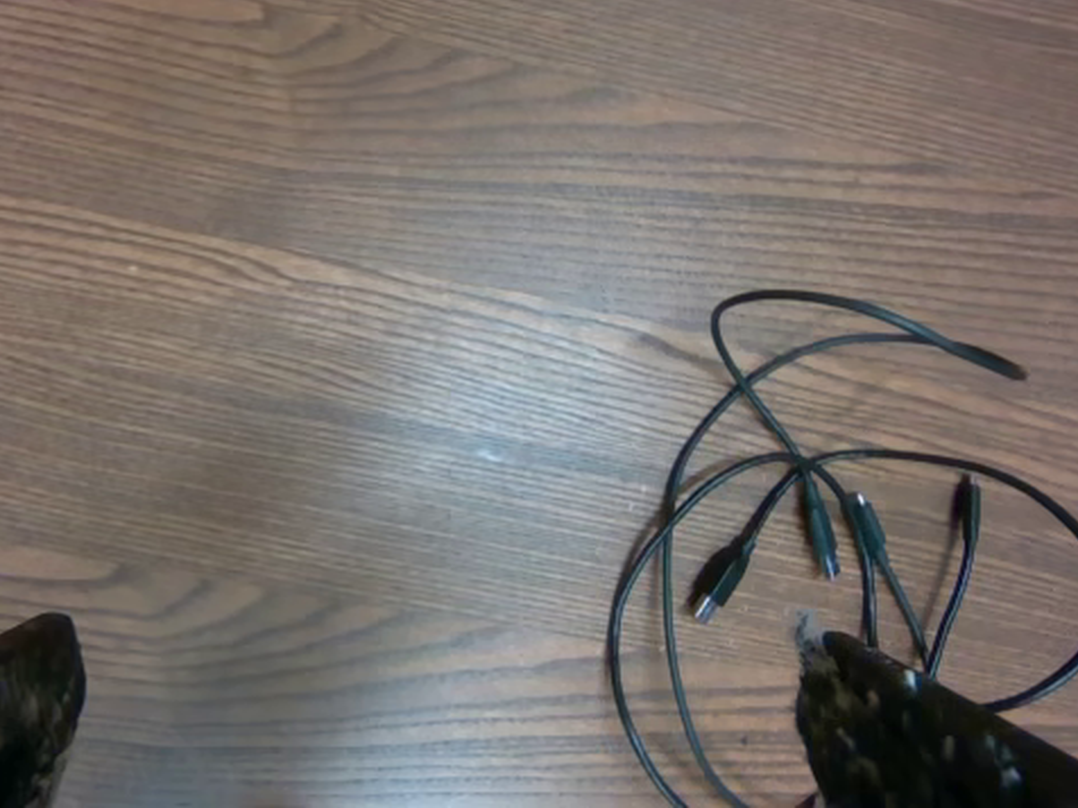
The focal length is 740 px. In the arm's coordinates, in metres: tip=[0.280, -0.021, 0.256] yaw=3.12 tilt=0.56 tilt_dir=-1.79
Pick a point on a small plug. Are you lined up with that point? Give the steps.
Small plug: pixel (725, 566)
Going straight down, the gripper lands at: (385, 520)
Error right in the picture ≈ 0.171 m
Error up in the picture ≈ -0.022 m
Picture right, in the arm's axes = (cos(yaw), sin(yaw)) = (cos(3.12), sin(3.12)) = (-1.000, 0.022)
Picture up, in the arm's axes = (-sin(yaw), cos(yaw)) = (-0.022, -1.000)
Move = error right * picture right + error up * picture up = 0.171 * (-1.000, 0.022) + (-0.022) * (-0.022, -1.000) = (-0.171, 0.026) m
Target = tip + move = (0.280, -0.021) + (-0.171, 0.026) = (0.109, 0.005) m
Distance to move = sqrt((-0.171)^2 + 0.026^2) = 0.173 m
Lined up (within 0.02 m)? 0.173 >= 0.02, so no
